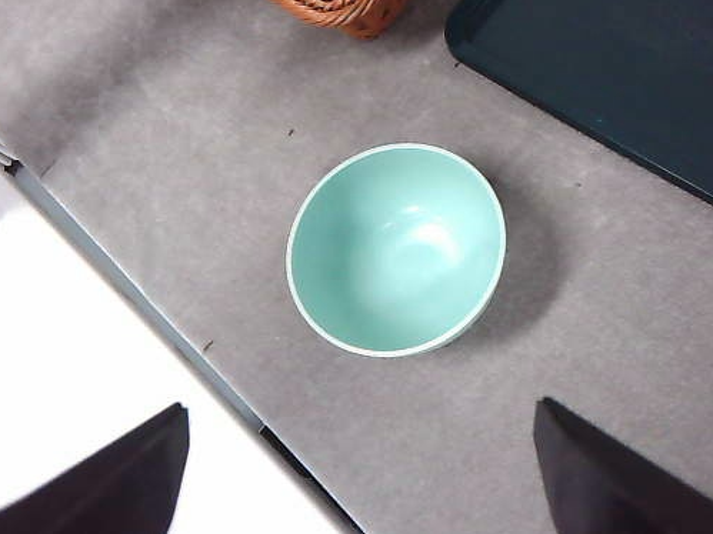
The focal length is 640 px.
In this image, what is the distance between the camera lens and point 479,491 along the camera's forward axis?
33.8 centimetres

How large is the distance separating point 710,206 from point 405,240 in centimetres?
16.8

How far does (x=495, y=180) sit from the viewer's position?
39.3 centimetres

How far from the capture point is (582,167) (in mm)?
377

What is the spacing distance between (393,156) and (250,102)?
0.166m

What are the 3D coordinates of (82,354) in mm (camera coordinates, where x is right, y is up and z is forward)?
(-188, -60, 444)

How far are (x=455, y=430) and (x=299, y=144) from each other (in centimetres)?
22.0

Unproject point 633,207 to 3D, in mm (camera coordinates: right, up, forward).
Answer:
(155, 33, 360)

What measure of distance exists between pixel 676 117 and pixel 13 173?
503 mm

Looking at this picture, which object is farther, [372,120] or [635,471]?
[372,120]

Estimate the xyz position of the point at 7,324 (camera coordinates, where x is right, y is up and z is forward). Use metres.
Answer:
(-0.253, -0.042, 0.473)

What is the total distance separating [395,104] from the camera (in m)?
0.433

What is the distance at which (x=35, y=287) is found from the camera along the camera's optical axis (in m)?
0.476

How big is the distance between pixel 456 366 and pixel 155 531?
0.273 metres

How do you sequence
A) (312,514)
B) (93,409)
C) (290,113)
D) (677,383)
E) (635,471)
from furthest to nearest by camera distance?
(290,113)
(93,409)
(312,514)
(677,383)
(635,471)

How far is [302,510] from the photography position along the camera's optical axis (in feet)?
1.188

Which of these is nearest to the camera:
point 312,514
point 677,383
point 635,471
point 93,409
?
point 635,471

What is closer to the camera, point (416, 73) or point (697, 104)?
point (697, 104)

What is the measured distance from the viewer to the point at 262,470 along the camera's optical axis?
377 mm

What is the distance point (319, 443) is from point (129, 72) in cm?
34.2

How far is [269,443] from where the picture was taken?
1.272ft

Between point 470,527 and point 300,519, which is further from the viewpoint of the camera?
point 300,519

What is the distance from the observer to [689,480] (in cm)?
30.9
